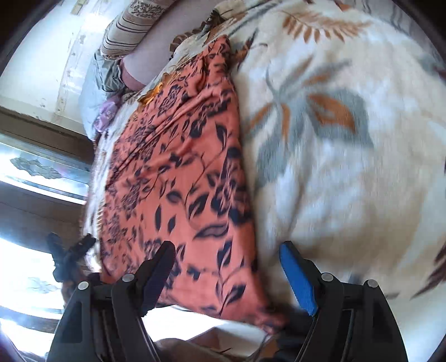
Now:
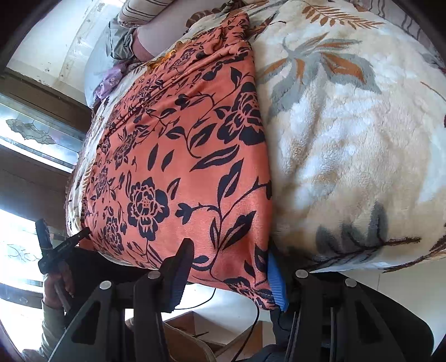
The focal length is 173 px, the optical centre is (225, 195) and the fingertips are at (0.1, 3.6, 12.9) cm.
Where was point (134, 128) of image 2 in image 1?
[136, 180]
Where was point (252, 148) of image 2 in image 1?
[238, 231]
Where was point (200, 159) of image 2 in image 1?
[198, 231]
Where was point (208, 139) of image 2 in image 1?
[204, 211]
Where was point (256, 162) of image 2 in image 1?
[241, 245]
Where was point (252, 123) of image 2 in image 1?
[238, 201]
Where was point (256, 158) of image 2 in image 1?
[241, 241]
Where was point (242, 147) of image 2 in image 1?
[231, 227]
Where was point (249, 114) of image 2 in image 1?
[234, 189]
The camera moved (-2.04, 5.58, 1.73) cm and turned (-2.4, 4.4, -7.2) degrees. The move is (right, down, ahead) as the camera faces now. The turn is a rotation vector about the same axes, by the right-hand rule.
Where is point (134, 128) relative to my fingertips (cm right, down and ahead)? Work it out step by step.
In image 1: (136, 180)
Lens distortion: too large to triangulate
Estimated depth ≈ 25.4 cm
Right of the camera ≈ -15.9 cm
Down from the camera ≈ -11.7 cm
From the fingertips = (right, down, depth) - fingertips = (-15.9, -11.7, 25.4) - (0.1, 3.6, 12.9) = (-16.0, -15.3, 12.5) cm
Between the fingers? no
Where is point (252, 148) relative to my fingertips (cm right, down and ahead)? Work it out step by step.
In image 1: (238, 231)
Lens distortion: small
With the camera's turn undone = (238, 231) rotated by (2.4, -4.4, 7.2) degrees = (221, 224)
Disparity in y = 224 - 148 = 76 px
Pixels from centre = 224 - 195 = 29 px
Depth = (focal length * move down - pixels from centre * move ahead) / disparity = (173 * 5.58 - 29 * 1.73) / 76 = (965.34 - 50.17) / 76 = 915.17 / 76 = 12.0 cm
Right of the camera = (x - centre x) * depth / focal length = (252 - 225) * 12.0 / 173 = 1.9 cm
Down from the camera = (y - centre y) * depth / focal length = (148 - 195) * 12.0 / 173 = -3.3 cm
From the fingertips = (right, down, depth) - fingertips = (1.9, -3.3, 12.0) - (0.1, 3.6, 12.9) = (1.8, -6.9, -0.9) cm
Between the fingers? no
